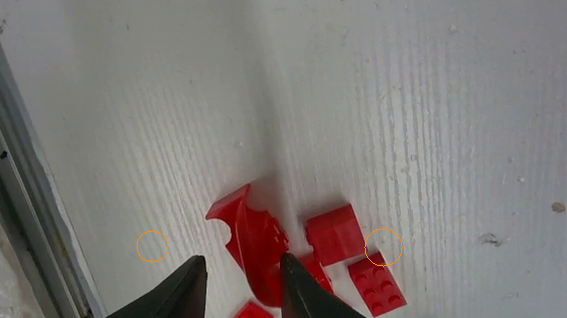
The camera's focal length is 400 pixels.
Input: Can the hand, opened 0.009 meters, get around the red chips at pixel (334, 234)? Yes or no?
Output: no
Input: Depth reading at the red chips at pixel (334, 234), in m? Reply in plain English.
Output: It's 0.157 meters away.
